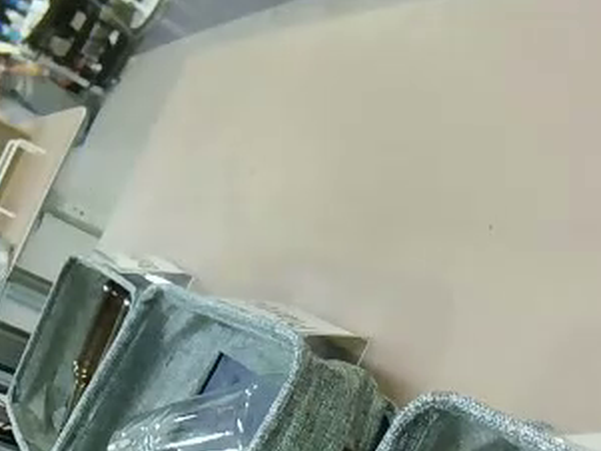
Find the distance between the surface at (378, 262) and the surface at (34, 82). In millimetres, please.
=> 4752 mm
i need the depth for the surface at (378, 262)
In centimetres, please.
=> 54.4 cm
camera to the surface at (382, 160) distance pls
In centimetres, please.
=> 59.5 cm
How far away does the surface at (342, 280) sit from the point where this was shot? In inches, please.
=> 22.3 in
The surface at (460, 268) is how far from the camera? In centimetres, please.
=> 47.5 cm
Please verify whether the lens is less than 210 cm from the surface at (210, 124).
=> Yes
